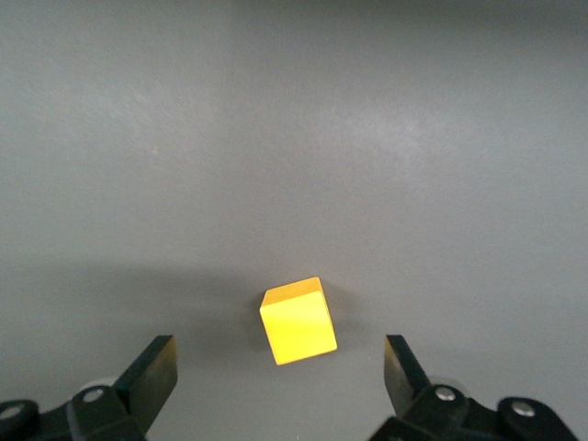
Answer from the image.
Guess how far the surface at (x=395, y=237) is from the lens. Give it in centimeters. Digits only.

31.9

Guess how far the surface at (x=104, y=195) is from the lens. Give it in centimeters. Digits only.

31.8

Guess how far the surface at (x=231, y=33) is from the lens. Give it in centimeters. Digits only.

30.6

Guess how far the surface at (x=310, y=264) is from the lens. Give it in centimeters. Digits only.

32.2

Guess how far the surface at (x=102, y=371) is from the lens. Give it in centimeters. Digits only.

33.2

